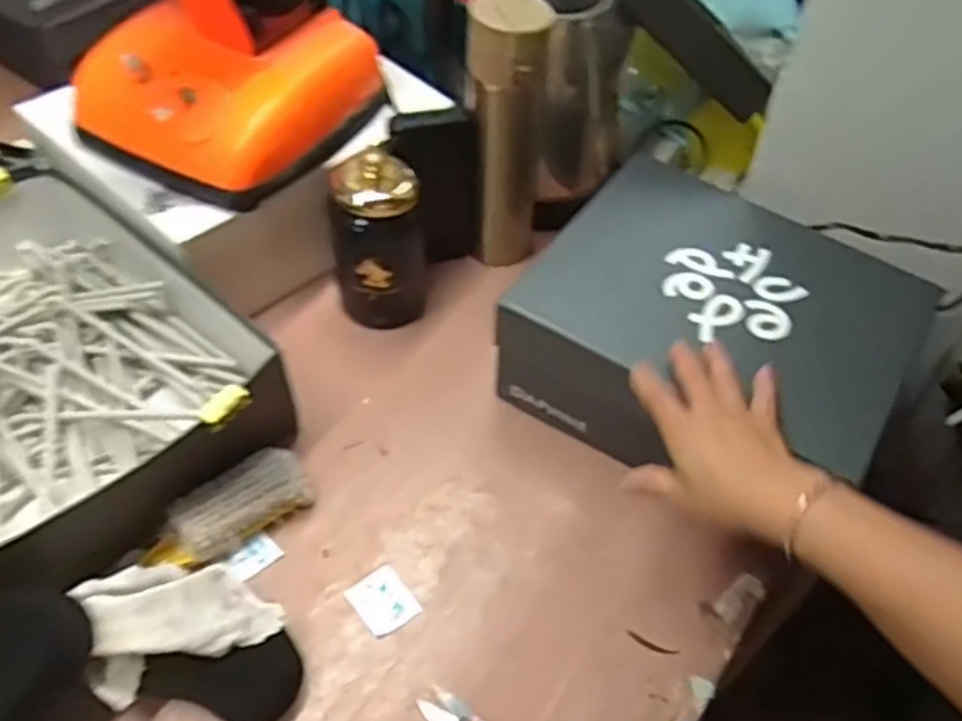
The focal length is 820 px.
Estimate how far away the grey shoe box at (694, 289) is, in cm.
69.0
